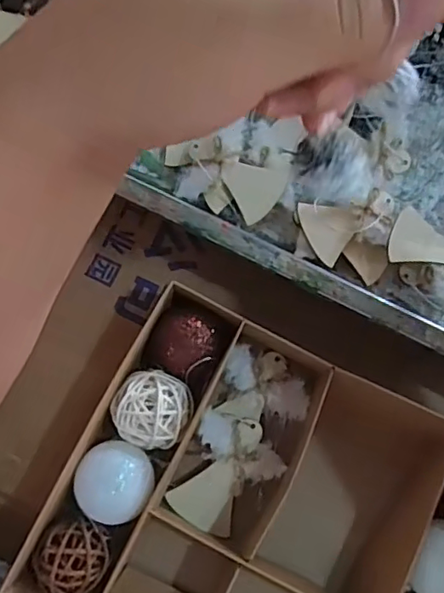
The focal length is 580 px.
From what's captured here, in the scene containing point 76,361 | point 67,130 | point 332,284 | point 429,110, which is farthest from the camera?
point 429,110

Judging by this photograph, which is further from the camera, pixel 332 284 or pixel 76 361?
pixel 76 361

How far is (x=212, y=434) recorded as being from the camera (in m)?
0.305

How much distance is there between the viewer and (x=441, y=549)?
0.931 feet

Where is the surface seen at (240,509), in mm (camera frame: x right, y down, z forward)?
(10, 112, 310)

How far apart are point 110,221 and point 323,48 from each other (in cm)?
23.0

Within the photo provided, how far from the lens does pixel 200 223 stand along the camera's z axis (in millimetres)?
294

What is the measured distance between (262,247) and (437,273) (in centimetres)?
10.7

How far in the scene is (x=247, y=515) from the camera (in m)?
0.309

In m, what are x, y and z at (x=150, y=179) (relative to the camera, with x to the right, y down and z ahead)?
(-0.043, -0.070, 0.345)

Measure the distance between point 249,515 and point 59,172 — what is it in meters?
0.210

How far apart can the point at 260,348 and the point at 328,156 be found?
155mm

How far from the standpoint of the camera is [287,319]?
33.5 cm

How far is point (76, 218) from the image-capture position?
0.693 ft

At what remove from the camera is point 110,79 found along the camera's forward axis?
0.153 meters

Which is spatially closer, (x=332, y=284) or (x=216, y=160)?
(x=332, y=284)

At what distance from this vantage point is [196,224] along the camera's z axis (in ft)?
0.962

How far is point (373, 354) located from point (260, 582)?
0.438 feet

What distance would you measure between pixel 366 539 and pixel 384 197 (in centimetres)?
18.7

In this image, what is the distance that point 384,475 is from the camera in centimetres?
31.4

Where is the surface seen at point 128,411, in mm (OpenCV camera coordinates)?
(-46, 56, 286)

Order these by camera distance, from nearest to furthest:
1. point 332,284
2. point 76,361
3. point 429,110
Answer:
point 332,284 → point 76,361 → point 429,110

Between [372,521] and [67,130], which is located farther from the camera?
[372,521]
